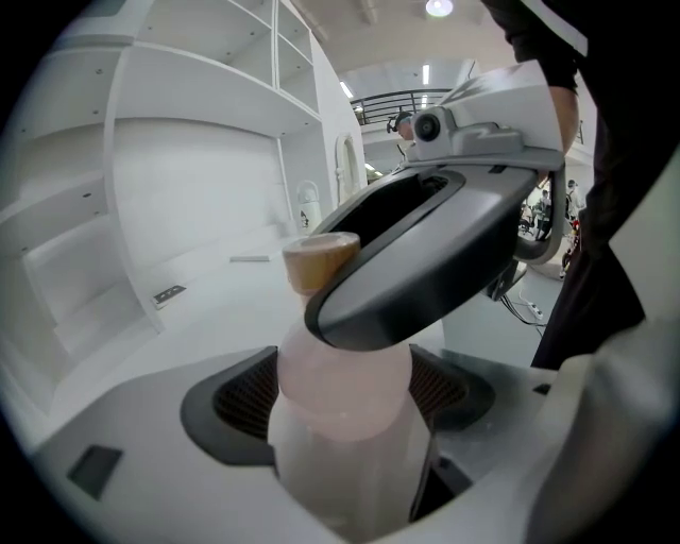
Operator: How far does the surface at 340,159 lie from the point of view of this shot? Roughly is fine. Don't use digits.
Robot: one hundred twenty-eight centimetres
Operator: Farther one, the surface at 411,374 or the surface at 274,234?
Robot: the surface at 274,234
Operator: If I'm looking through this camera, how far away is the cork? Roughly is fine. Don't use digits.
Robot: seven centimetres
